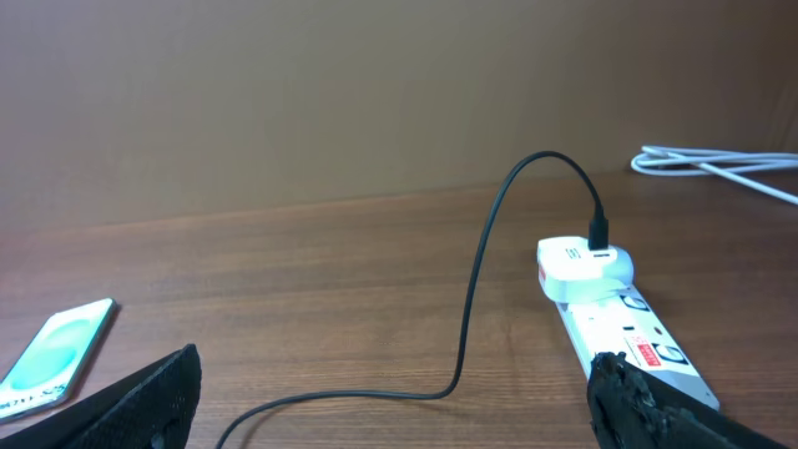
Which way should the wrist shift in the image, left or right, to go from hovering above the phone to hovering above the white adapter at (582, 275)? Right
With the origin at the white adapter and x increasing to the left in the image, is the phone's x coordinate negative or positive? Positive
